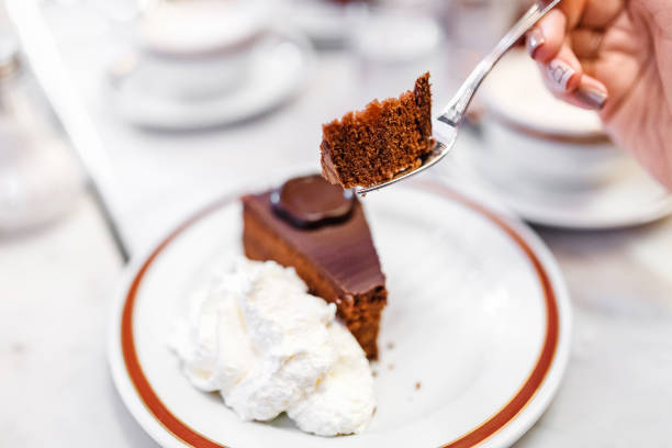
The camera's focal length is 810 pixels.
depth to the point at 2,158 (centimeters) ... 45.1
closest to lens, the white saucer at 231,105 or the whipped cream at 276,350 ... whipped cream
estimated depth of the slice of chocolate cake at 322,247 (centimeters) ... 38.4
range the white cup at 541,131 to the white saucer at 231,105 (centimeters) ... 21.7
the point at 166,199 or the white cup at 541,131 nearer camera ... white cup at 541,131
